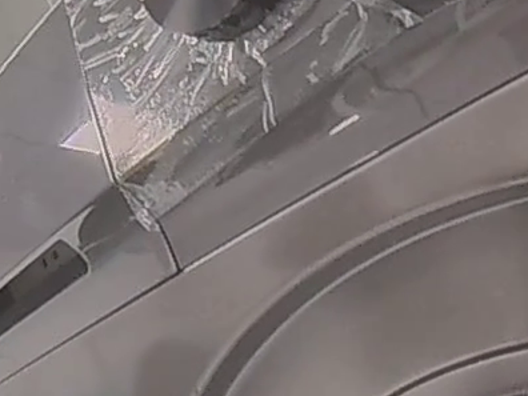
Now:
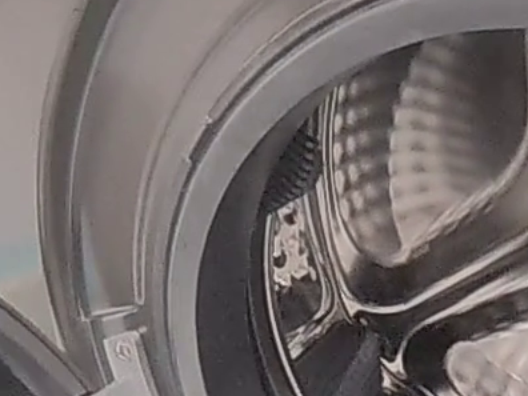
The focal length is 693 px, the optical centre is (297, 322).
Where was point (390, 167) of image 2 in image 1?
out of view
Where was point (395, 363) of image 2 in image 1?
out of view
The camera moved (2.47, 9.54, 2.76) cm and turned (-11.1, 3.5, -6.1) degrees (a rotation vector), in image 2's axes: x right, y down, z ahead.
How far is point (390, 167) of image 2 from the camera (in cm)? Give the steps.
Same point in image 1: out of view, so can't triangulate
Depth ≈ 55.1 cm
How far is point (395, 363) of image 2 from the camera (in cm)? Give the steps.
Same point in image 1: out of view, so can't triangulate
Depth ≈ 62.0 cm
